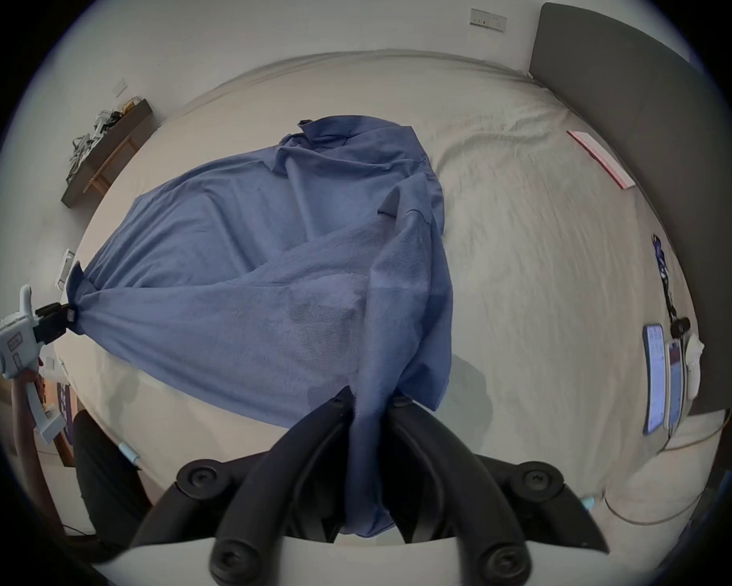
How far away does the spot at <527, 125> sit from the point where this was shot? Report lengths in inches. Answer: The spot at <527, 125> sits about 12.5 in away.
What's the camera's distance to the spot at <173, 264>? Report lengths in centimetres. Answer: Roughly 23.3 cm from the viewpoint.
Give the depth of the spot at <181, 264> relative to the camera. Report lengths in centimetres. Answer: That's 23.3 cm.
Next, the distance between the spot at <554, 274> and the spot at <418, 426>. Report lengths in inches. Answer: ~9.4 in
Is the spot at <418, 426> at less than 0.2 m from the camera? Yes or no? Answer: yes
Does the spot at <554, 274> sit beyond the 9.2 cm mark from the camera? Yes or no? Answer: yes
